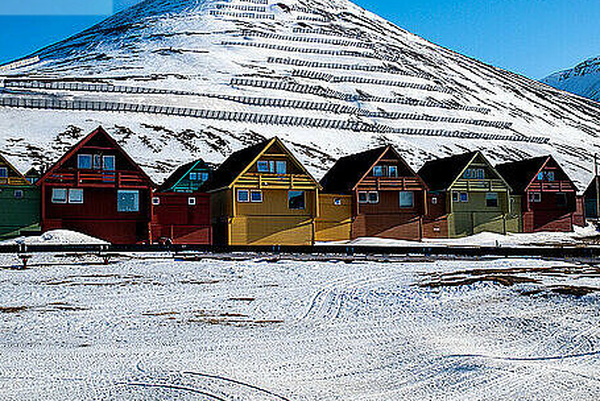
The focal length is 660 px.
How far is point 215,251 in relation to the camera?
3698 centimetres

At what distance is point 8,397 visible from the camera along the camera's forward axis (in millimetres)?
10392

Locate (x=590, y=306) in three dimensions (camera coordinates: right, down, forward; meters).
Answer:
(7.85, 2.87, 17.91)

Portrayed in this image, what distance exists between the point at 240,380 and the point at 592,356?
702 cm

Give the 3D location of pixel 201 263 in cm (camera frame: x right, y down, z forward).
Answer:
(-450, 285, 3038)

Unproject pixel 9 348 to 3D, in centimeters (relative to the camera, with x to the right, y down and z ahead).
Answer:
(-596, 304, 1381)

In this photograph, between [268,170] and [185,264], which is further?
[268,170]

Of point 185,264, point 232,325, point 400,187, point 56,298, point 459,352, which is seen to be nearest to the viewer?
point 459,352

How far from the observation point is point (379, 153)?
176ft

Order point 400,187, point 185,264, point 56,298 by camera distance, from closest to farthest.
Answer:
point 56,298, point 185,264, point 400,187

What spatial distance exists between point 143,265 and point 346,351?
17.7m

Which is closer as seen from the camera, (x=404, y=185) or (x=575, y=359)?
(x=575, y=359)

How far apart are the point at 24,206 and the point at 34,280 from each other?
22.9 metres

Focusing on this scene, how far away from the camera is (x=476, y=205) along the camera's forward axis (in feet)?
193

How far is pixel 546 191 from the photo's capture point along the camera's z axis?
62.5 meters

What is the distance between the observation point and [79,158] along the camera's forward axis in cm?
4642

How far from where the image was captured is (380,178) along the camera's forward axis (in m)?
53.5

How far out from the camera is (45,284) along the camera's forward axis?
2351cm

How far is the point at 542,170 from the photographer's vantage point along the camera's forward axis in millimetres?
62608

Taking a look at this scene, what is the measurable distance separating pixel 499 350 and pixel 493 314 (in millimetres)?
3888

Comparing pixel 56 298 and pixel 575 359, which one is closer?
pixel 575 359

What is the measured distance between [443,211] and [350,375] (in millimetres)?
47185

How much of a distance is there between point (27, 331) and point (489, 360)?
409 inches
